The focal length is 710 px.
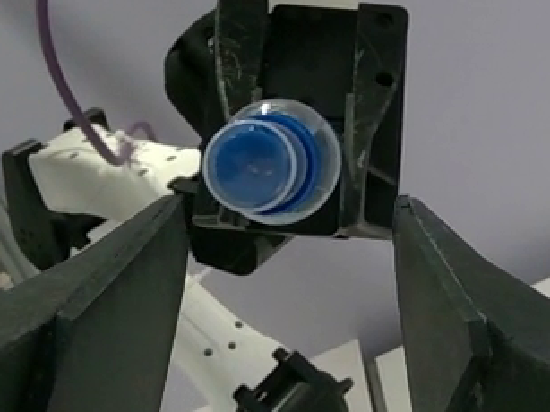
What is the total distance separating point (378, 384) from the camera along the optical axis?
78.7 centimetres

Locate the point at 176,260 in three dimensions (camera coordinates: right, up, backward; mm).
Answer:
(-19, -10, -144)

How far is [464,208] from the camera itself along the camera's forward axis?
0.836 meters

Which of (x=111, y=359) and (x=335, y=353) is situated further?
(x=335, y=353)

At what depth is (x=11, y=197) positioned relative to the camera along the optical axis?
1.954 ft

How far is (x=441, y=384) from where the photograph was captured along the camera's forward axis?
0.095 m

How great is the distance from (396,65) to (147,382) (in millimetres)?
198

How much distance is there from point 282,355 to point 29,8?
0.465m

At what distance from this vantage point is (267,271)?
2.857ft

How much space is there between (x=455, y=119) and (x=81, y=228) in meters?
0.443

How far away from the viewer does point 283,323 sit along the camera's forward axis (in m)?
0.890

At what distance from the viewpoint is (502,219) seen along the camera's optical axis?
0.839 metres

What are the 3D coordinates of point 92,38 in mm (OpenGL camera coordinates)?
(-198, 182, -756)

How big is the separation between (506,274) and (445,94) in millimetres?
731

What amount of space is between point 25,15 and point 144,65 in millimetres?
138

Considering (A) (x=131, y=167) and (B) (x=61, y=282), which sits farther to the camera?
(A) (x=131, y=167)

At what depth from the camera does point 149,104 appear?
773 millimetres

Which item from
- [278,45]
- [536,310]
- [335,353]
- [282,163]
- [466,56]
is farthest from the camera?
[335,353]

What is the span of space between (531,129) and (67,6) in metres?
0.544

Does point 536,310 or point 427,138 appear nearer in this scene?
point 536,310

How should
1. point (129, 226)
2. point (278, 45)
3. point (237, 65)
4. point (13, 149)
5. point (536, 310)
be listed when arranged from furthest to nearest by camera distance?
point (13, 149), point (278, 45), point (237, 65), point (129, 226), point (536, 310)

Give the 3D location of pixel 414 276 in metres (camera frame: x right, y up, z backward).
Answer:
(0.024, -0.012, -0.119)

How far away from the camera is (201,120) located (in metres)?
0.419
